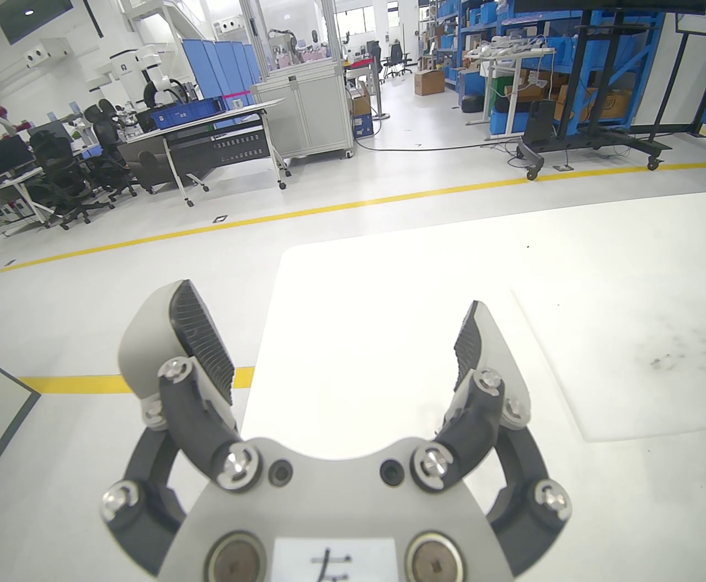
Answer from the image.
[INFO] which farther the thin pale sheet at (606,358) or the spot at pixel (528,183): The spot at pixel (528,183).
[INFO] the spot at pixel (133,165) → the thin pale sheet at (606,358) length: 3.96 metres.
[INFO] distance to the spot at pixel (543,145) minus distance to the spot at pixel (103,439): 0.92 metres.
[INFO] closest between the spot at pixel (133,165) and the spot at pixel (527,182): The spot at pixel (527,182).
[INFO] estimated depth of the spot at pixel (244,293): 1.53 metres.
